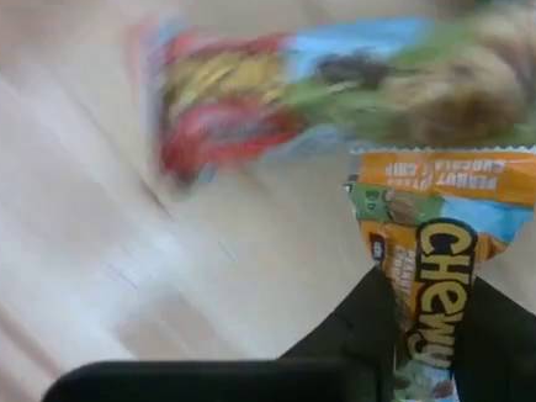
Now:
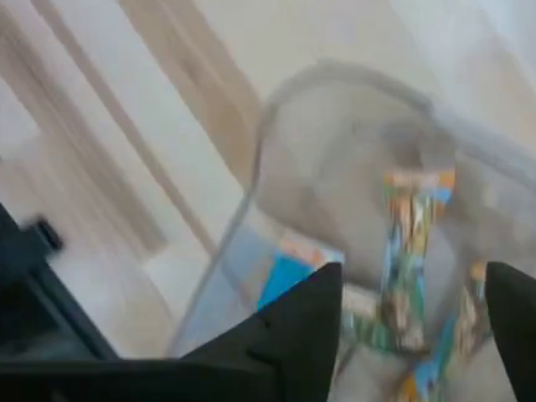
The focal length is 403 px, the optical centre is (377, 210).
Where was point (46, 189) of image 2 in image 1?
out of view
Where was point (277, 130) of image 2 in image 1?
out of view
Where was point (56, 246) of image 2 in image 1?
out of view
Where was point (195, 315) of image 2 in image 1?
out of view
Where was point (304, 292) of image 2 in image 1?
on the gripper
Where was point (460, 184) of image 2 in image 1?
out of view
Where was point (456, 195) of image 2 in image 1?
out of view
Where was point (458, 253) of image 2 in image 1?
out of view
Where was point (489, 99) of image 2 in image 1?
out of view
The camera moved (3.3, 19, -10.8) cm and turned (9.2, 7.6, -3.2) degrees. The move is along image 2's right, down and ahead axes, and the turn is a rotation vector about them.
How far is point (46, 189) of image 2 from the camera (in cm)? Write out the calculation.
In image 1: out of view, so can't triangulate
Depth ≈ 25.7 cm
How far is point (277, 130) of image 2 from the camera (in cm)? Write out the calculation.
In image 1: out of view, so can't triangulate
Depth ≈ 24.4 cm
